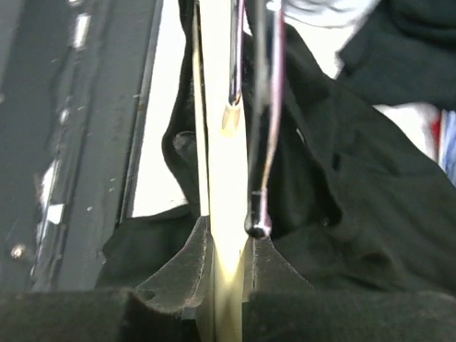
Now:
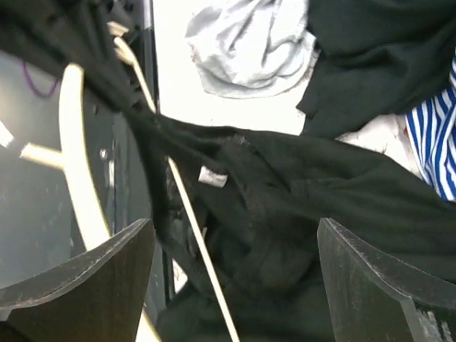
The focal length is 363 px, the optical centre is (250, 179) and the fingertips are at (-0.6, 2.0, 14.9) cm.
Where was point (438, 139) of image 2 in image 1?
out of view
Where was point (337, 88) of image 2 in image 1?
[394, 53]
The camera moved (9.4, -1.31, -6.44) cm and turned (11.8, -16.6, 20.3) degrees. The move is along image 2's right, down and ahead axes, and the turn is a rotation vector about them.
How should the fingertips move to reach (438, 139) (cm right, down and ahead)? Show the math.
In image 1: out of view, so can't triangulate
Estimated depth ≈ 31.5 cm
Right of the camera ≈ 16.5 cm
Down from the camera ≈ -3.5 cm
From the fingertips = (right, down, depth) − fingertips = (16.5, -3.5, 31.5) − (-0.6, 2.0, 14.9) = (17.1, -5.5, 16.6) cm
Between the fingers? no
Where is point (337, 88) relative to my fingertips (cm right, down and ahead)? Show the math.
In image 1: (394, 53)
Lens distortion: small
With the camera's turn undone = (394, 53) rotated by (-11.8, 16.6, -20.3) degrees = (470, 55)
Shift in x = 470 − 337 = 133 px
Pixels from centre = 470 − 250 = 220 px
Depth = (focal length × move right − pixels from centre × move ahead) / shift = (363 × 9.4 − 220 × (-6.44)) / 133 = (3412.2 − (-1416.8)) / 133 = 4829 / 133 = 36.3 cm
Right of the camera = (x − centre x) × depth / focal length = (337 − 250) × 36.3 / 363 = 8.7 cm
Down from the camera = (y − centre y) × depth / focal length = (88 − 179) × 36.3 / 363 = -9.1 cm
From the fingertips = (right, down, depth) − fingertips = (8.7, -9.1, 36.3) − (-0.6, 2.0, 14.9) = (9.3, -11.1, 21.4) cm
Between the fingers? no
